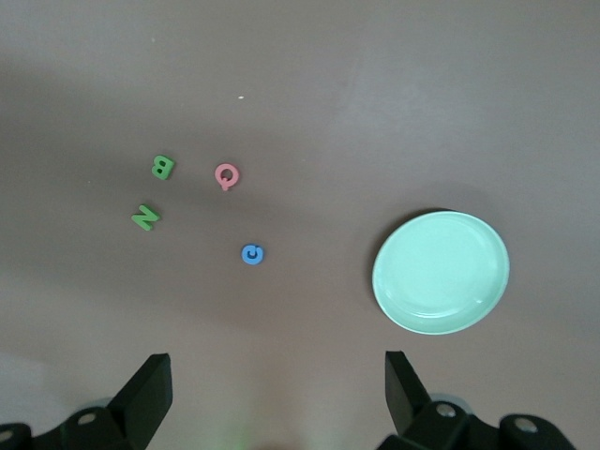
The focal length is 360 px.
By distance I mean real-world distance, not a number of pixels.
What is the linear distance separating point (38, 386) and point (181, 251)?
38.2 cm

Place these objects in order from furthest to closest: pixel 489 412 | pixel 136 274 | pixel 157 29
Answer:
pixel 489 412, pixel 136 274, pixel 157 29

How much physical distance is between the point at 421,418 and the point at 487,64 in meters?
0.504

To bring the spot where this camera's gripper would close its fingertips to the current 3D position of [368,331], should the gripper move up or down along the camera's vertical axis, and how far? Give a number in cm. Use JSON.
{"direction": "down", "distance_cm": 11.1}

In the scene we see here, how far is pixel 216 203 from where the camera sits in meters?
0.536

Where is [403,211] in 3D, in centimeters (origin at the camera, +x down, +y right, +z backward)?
(-2.2, 14.9, -53.2)

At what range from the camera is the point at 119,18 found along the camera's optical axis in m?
0.469

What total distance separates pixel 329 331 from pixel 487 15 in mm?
498

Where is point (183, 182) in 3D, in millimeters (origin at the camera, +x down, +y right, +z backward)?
(-64, -173, -528)

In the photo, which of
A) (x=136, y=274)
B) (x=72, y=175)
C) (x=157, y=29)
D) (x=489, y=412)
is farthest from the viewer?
(x=489, y=412)

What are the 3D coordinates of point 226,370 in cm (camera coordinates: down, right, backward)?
(24.7, -13.0, -61.8)

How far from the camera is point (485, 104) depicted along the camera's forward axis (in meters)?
0.487

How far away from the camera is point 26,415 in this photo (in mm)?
658

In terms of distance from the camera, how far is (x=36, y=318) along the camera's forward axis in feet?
1.965

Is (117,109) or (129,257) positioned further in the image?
(129,257)

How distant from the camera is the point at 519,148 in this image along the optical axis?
0.502 metres

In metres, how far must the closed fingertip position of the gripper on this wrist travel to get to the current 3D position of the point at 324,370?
0.488

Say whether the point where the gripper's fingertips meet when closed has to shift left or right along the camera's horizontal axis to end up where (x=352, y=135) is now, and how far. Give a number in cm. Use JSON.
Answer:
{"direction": "right", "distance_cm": 8.0}

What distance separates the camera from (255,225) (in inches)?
21.40

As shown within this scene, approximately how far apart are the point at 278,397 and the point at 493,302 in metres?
0.387

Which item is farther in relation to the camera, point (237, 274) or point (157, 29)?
point (237, 274)

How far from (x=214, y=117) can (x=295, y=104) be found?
4.50 inches

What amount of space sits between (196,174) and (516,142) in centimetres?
45.3

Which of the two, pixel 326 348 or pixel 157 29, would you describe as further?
pixel 326 348

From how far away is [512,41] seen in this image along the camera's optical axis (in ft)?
1.525

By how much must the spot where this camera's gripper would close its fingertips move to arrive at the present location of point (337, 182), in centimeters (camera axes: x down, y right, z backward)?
(-12.3, 6.1, -35.9)

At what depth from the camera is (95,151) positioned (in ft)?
1.700
